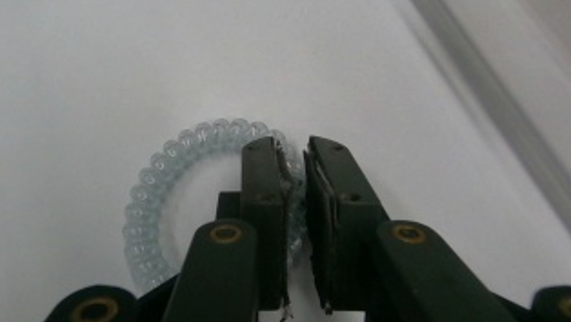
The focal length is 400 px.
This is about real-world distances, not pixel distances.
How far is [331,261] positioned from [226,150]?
3.8 cm

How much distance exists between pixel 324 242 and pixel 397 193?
45 mm

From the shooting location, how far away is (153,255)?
0.09m

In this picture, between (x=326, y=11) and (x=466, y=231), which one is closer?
(x=466, y=231)

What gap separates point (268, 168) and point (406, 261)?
0.04m

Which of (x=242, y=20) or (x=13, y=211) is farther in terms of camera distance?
(x=242, y=20)

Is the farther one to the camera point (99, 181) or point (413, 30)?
point (413, 30)

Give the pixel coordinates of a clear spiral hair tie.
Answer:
[150,181]

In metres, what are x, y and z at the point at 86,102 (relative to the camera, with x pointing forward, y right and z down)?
(0.122, -0.064, -0.019)

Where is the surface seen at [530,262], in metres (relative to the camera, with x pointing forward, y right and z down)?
(0.114, 0.067, 0.028)

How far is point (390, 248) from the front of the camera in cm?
6.9

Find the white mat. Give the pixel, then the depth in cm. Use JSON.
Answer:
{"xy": [10, 68], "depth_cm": 12.4}

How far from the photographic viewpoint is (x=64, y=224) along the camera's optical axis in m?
0.11

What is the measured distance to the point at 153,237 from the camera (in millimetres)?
89

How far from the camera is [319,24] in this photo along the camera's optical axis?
0.14m

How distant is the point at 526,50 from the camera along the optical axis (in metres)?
0.14

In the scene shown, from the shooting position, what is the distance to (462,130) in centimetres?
12.7

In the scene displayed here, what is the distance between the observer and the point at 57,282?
0.337 feet
